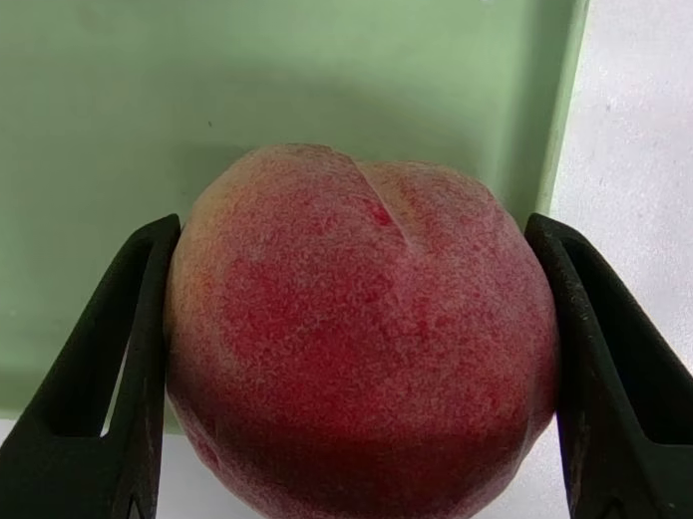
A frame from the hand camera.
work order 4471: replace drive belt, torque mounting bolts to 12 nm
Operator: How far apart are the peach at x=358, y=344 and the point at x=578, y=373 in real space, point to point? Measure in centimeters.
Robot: 3.6
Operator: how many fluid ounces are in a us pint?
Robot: 16 fluid ounces
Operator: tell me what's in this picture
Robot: a fuzzy red peach is held between two black gripper fingers above a green tray.
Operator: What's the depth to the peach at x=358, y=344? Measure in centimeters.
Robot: 9.4
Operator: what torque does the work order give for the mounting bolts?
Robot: the mounting bolts should be torqued to 12 nm.
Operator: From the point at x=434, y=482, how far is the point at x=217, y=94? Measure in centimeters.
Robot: 9.4
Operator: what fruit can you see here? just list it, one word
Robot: peach
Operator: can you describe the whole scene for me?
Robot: a gripper with two black fingers is holding a reddish peach close to the camera. behind it there's a light green tray with a raised edge, sitting on a pale whitish surface.
